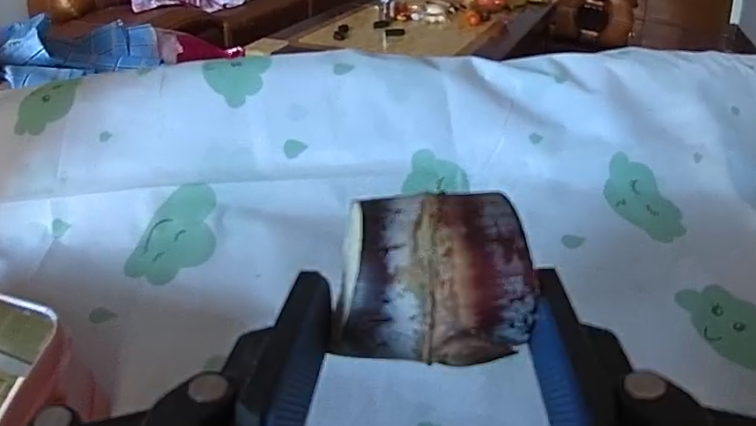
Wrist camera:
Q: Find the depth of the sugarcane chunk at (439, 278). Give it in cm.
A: 10.1 cm
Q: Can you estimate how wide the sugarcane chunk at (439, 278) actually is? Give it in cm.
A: 3.8 cm
